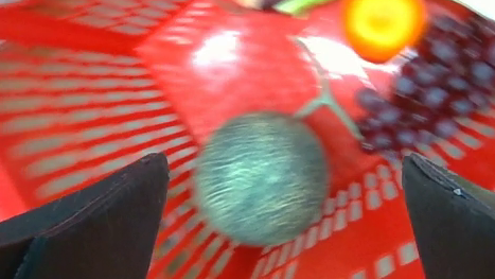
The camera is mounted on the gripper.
<question>Fingertips to the green ball, what's the distance?
A) 0.36 m
B) 0.25 m
C) 0.18 m
D) 0.13 m</question>
<answer>C</answer>
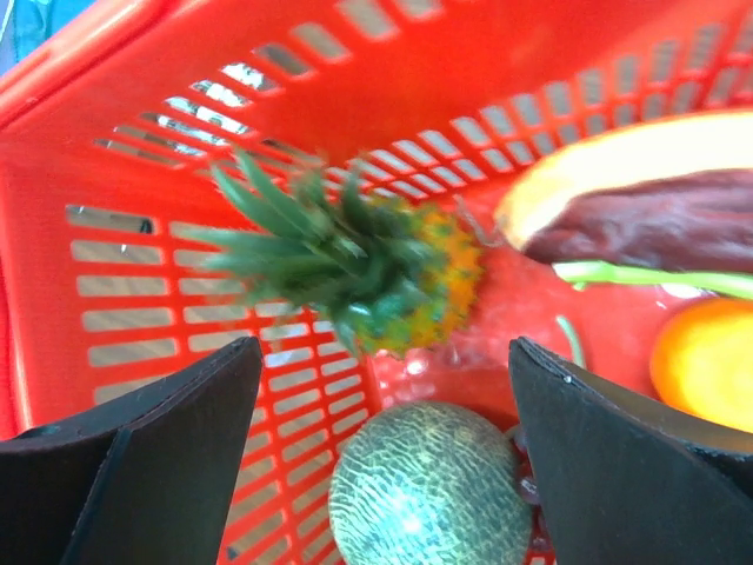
<question>Fingertips to the pineapple seen at (x=394, y=274), what's the distance?
A) 0.20 m
B) 0.04 m
C) 0.09 m</question>
<answer>C</answer>
